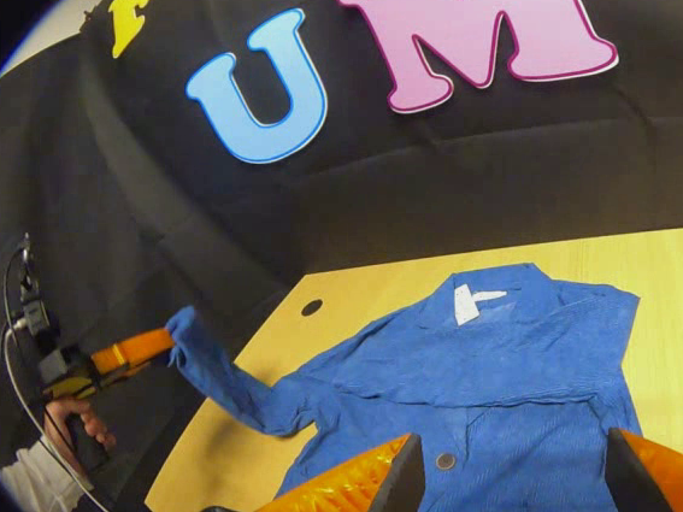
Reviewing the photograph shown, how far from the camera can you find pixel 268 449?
488 millimetres

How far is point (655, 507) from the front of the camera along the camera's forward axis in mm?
54

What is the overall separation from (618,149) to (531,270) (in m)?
0.252

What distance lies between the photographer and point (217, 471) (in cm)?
49.9

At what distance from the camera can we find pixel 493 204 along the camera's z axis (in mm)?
606

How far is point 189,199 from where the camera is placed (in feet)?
3.076

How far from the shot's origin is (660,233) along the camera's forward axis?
46.5 centimetres

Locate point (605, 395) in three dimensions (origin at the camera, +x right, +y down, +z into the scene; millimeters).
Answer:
(239, 153, 277)

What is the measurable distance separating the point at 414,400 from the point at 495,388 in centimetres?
10.2

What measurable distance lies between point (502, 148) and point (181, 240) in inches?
29.95

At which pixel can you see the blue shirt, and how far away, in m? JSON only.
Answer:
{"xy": [502, 425], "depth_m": 0.326}

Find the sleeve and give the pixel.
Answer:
(239, 389)

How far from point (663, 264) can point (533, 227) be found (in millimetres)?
238

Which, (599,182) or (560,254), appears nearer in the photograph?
(599,182)

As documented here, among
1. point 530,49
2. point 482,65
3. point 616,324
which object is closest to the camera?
point 616,324

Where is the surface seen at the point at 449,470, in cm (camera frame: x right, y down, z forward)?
(8.6, 23.5, 31.0)

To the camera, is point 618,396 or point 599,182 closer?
point 618,396

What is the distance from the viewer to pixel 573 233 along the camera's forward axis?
0.561 metres

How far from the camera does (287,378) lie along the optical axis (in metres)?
0.611
